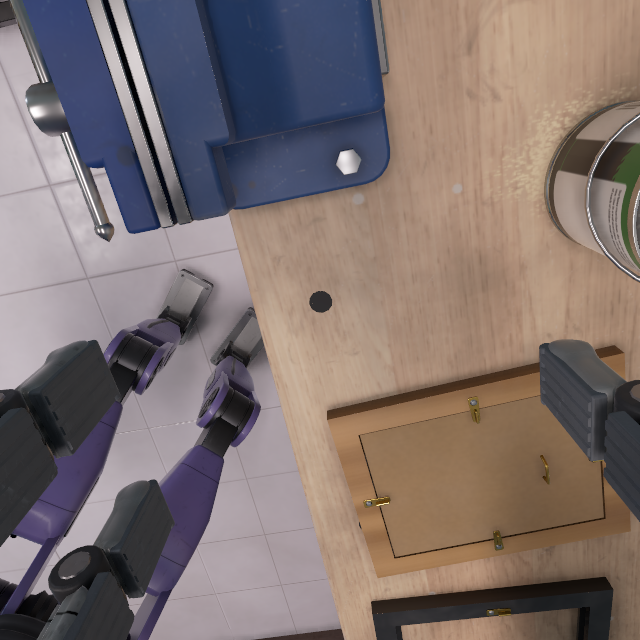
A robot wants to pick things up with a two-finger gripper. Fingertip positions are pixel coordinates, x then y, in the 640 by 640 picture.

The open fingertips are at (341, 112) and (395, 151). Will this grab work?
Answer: No

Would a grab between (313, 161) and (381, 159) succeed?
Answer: Yes

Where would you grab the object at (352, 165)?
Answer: [[324, 176], [372, 145]]

